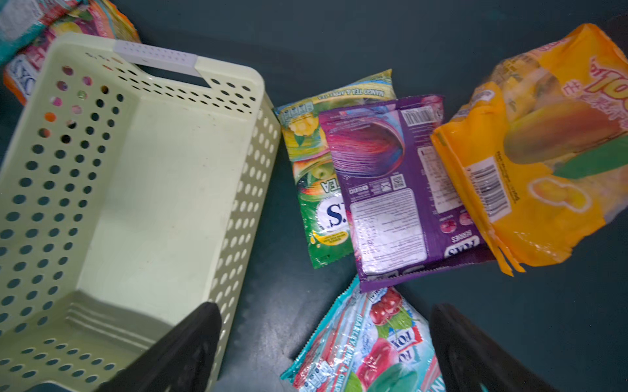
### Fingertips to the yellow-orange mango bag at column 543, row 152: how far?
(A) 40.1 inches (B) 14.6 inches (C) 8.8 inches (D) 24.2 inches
(C) 8.8 inches

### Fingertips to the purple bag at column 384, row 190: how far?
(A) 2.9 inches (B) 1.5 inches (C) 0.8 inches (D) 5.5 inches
(D) 5.5 inches

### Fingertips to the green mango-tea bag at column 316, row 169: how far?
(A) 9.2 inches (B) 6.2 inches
(B) 6.2 inches

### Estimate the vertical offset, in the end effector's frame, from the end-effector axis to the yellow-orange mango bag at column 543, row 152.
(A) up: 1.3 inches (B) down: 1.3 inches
(A) up: 1.3 inches

